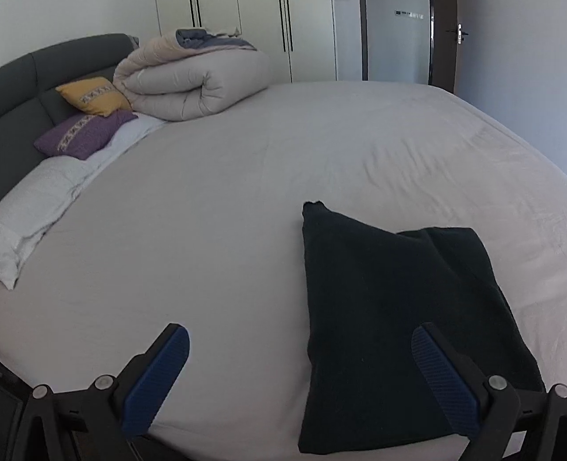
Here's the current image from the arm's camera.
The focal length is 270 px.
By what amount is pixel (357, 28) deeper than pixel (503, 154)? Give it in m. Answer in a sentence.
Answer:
The distance from the camera to pixel (357, 28) exceeds that to pixel (503, 154) by 2.03 metres.
